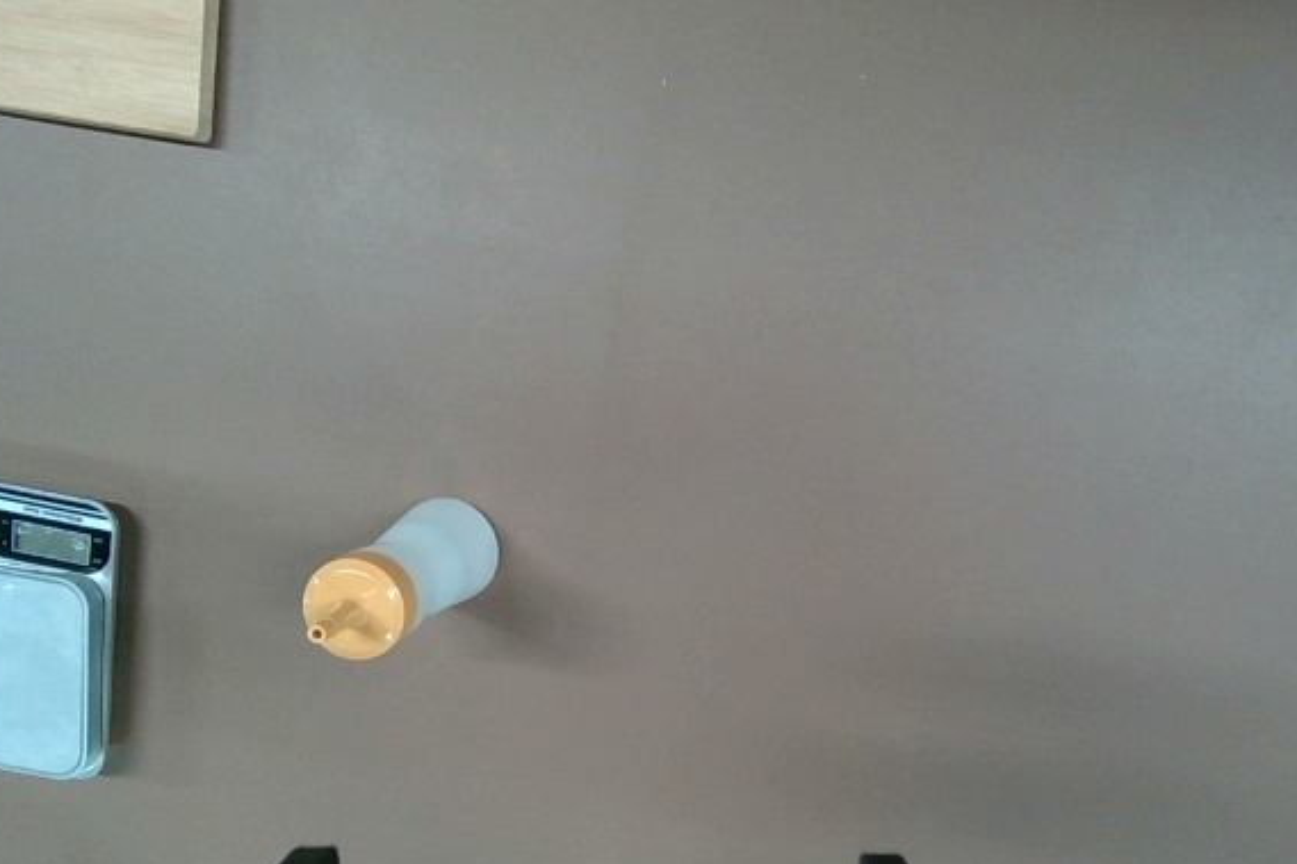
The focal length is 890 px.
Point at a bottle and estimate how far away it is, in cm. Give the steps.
Location: (434, 559)
Edge pixels: (375, 543), (424, 620)
Size in the image = √((424 − 375)² + (620 − 543)²) = 91 px
Real size ≈ 4.8 cm
Depth = focal length × real size / size in the image = 890 × 4.8 / 91 = 46.9 cm
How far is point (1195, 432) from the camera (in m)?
0.546
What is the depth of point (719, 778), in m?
0.613
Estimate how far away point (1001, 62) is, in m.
0.513
